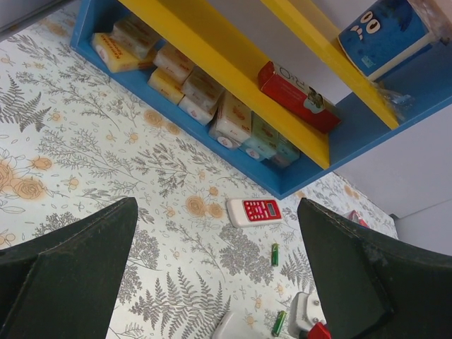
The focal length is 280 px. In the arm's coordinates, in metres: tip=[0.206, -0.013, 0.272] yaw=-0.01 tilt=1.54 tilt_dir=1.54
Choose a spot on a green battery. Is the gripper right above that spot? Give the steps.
Green battery: at (281, 316)
Going straight down, the gripper lands at: (85, 296)
Gap right in the image ~ 0.310 m
Gap up in the image ~ 0.012 m (as if seen from straight overhead; perspective puts the point's pixel below the landing spot)
Image right, in the arm's axes = (cos(yaw), sin(yaw)) = (cos(-0.01), sin(-0.01)) = (1.000, -0.010)
Image up, in the arm's axes = (-sin(yaw), cos(yaw)) = (0.010, 1.000)
Move = gap right * image right + gap up * image up = 0.310 * (1.000, -0.010) + 0.012 * (0.010, 1.000) = (0.310, 0.009) m
New position = tip + move = (0.206, -0.013) + (0.310, 0.009) = (0.516, -0.004) m
Distance to move = sqrt(0.310**2 + 0.009**2) = 0.310 m
Lined up (within 0.02 m)? 0.310 >= 0.02, so no
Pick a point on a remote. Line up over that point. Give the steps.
Remote: at (247, 212)
Going straight down, the gripper lands at: (85, 296)
Gap right in the image ~ 0.236 m
Gap up in the image ~ 0.178 m
Image right, in the arm's axes = (cos(yaw), sin(yaw)) = (cos(-0.01), sin(-0.01)) = (1.000, -0.010)
Image up, in the arm's axes = (-sin(yaw), cos(yaw)) = (0.010, 1.000)
Move = gap right * image right + gap up * image up = 0.236 * (1.000, -0.010) + 0.178 * (0.010, 1.000) = (0.238, 0.176) m
New position = tip + move = (0.206, -0.013) + (0.238, 0.176) = (0.444, 0.163) m
Distance to move = sqrt(0.238**2 + 0.176**2) = 0.296 m
Already lined up (within 0.02 m)? 0.296 >= 0.02, so no
